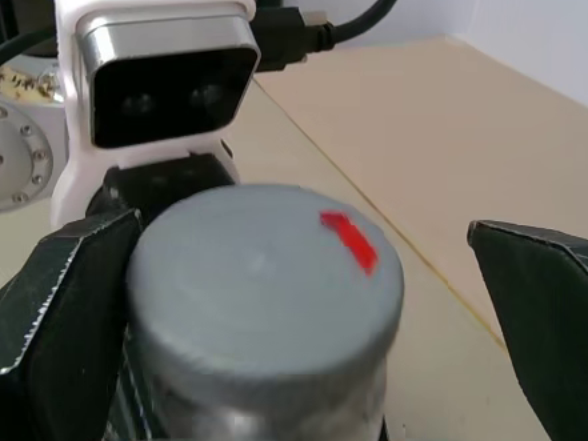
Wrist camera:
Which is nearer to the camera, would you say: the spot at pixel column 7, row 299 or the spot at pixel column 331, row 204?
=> the spot at pixel column 7, row 299
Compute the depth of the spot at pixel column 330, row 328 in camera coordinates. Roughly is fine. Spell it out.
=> eight centimetres
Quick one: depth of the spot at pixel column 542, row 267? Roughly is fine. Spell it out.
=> eight centimetres
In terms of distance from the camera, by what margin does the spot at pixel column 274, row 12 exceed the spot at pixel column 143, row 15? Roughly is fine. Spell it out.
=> three centimetres
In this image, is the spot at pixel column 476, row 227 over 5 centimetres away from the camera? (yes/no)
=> yes
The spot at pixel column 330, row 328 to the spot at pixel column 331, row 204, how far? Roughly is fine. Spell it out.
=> three centimetres
